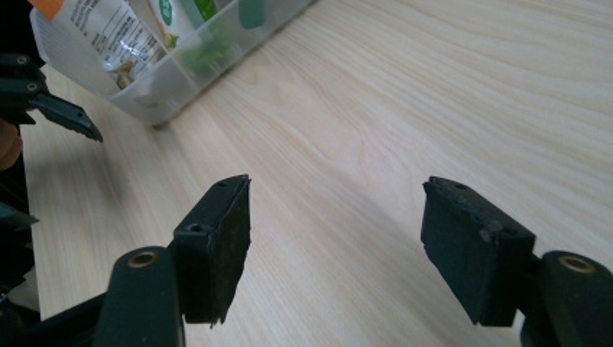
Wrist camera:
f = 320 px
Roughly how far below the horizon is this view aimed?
54°.
